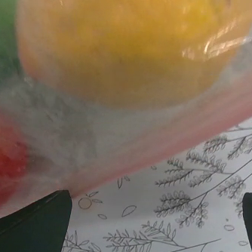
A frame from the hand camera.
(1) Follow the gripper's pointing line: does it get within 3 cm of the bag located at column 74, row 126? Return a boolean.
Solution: False
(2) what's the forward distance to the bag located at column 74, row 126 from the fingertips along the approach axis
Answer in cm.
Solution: 5.3 cm from the fingertips.
